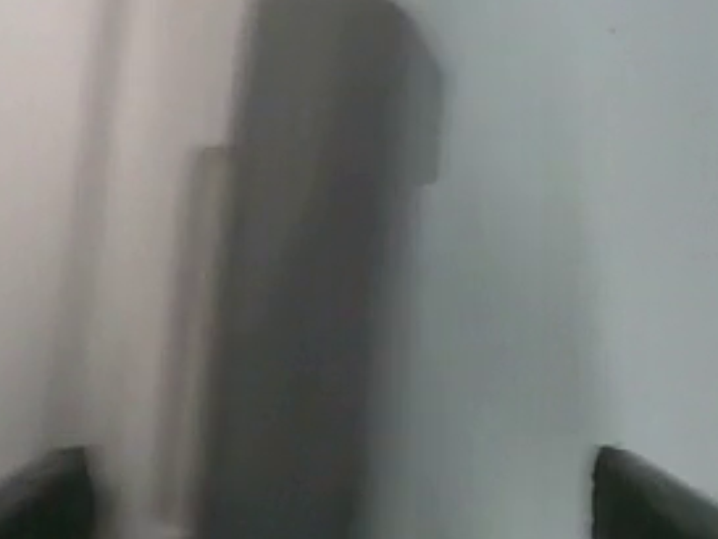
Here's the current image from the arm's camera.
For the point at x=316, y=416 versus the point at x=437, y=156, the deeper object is the point at x=437, y=156.
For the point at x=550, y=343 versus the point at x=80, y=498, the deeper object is the point at x=550, y=343.
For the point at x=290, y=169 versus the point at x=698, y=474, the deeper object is the point at x=698, y=474.
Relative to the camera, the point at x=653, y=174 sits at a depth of 0.283 meters.
